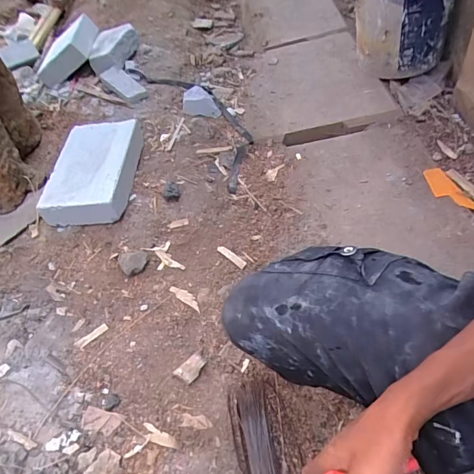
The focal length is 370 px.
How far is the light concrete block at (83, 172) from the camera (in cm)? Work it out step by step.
Edges: (89, 124), (89, 225)
Physical span ≈ 27.7 cm
Apparent span = 225 − 124 = 101 px
Depth = focal length × physical span / apparent span = 370 × 27.7 / 101 = 101.5 cm
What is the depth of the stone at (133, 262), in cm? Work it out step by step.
Edges: (117, 259), (148, 259)
Physical span ≈ 7.2 cm
Apparent span = 148 − 117 = 31 px
Depth = focal length × physical span / apparent span = 370 × 7.2 / 31 = 85.9 cm
